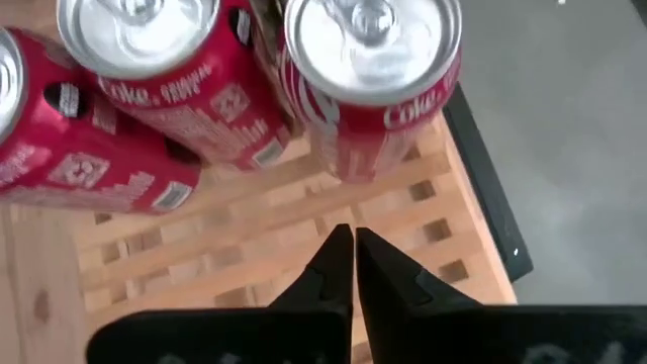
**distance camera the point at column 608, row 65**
Looks like 127.7 cm.

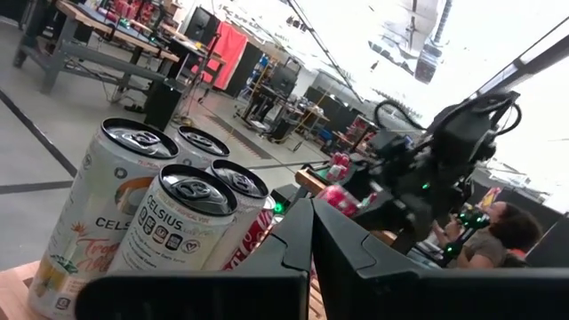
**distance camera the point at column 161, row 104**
Looks like 332.5 cm.

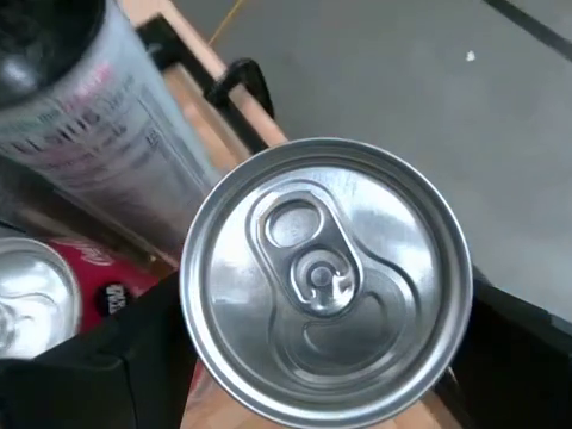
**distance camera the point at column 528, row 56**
Looks like 146.2 cm.

